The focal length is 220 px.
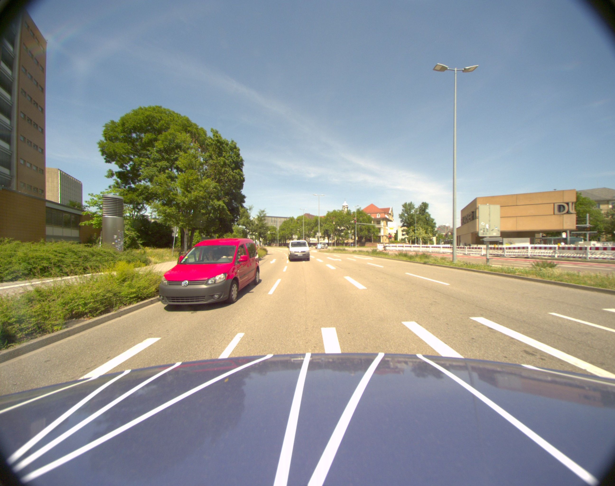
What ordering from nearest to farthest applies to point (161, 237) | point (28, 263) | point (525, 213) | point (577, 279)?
point (577, 279) < point (28, 263) < point (525, 213) < point (161, 237)

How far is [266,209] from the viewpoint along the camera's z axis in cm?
3222

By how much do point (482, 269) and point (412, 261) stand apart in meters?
5.28

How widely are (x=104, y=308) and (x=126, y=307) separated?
0.48 metres

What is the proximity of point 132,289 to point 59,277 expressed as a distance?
7.09 metres

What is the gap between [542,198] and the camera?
86.6 ft

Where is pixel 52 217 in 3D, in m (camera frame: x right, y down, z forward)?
(-21.94, -2.38, 18.51)

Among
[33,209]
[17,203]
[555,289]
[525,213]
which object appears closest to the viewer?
[555,289]

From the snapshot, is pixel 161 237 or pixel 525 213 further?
pixel 161 237

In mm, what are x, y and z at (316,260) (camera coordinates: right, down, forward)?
(779, 1483, 20757)

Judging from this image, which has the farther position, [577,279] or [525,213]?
[525,213]

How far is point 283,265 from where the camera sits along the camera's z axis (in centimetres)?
1722

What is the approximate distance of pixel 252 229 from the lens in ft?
66.7

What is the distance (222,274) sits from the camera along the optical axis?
5.52m

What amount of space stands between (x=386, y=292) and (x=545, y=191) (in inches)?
1317

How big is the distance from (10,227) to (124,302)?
57.4 ft

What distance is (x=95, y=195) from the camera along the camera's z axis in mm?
15343

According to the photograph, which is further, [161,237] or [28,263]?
[161,237]

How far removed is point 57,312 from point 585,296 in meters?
12.6

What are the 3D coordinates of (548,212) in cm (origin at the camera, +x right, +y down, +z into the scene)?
(2910, -397, 2619)

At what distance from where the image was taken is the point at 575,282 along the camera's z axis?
7475mm

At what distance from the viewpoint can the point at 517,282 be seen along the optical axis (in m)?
7.96

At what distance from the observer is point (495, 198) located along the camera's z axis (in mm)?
28476
